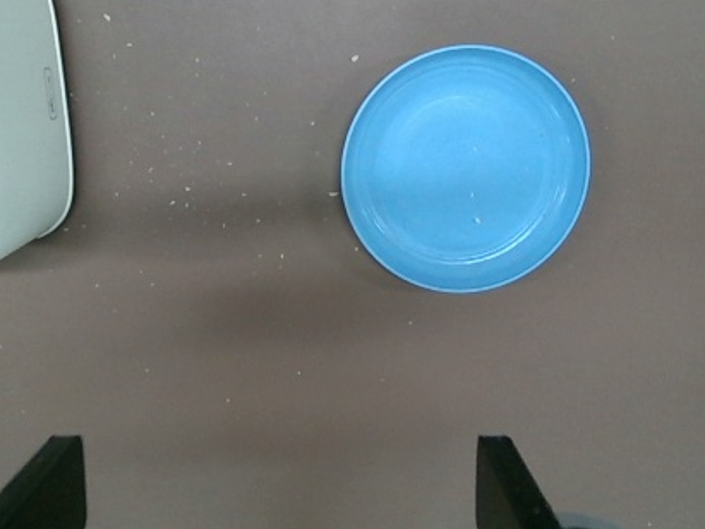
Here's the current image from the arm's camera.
If you ran np.fliplr on the photo, which side would the blue plate at <465, 157> appear on, right or left?
left
Mirror this picture across its horizontal midline: is the blue plate at <465, 157> now right or left of centre?
right
